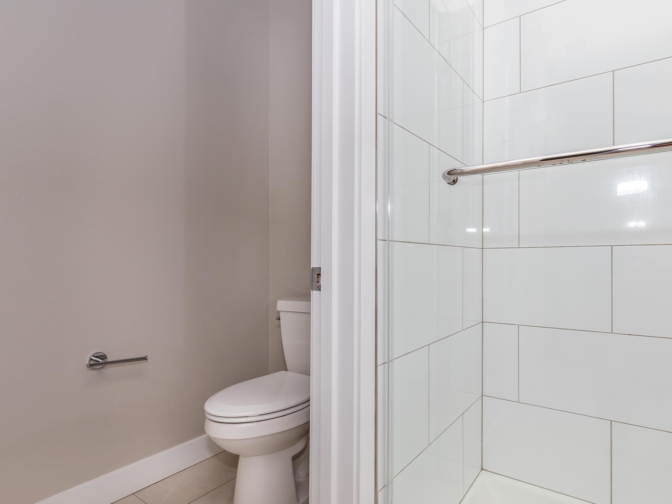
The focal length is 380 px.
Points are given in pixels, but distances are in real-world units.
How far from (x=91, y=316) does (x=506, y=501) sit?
1.53 metres

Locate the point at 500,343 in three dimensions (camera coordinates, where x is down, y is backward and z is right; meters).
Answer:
(0.30, -1.22, 0.53)

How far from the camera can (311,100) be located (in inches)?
74.9

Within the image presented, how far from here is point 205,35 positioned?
5.89ft

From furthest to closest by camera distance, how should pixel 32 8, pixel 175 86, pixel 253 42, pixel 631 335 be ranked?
pixel 253 42 > pixel 175 86 > pixel 32 8 > pixel 631 335

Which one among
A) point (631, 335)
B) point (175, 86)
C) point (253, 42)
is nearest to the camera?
point (631, 335)

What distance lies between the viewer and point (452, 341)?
1.03m

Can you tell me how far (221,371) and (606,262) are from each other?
1.61 meters

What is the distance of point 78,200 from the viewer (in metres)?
1.39

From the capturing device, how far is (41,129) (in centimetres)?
131

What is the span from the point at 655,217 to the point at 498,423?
0.76 m

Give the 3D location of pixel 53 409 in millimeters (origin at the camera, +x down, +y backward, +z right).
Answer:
(528, -1313, -945)

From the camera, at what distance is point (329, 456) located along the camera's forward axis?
78cm

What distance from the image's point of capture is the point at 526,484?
1159 mm

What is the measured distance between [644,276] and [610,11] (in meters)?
0.74

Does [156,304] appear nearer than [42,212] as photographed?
No

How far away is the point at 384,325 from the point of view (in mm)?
798

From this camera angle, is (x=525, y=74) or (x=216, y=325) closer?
(x=525, y=74)

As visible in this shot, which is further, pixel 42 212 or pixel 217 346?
pixel 217 346

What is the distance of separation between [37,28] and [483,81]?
1488mm

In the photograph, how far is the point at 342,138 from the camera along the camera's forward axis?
30.8 inches

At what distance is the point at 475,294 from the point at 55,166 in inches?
57.8

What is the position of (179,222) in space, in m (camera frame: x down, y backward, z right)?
(-0.13, -1.69, -0.68)
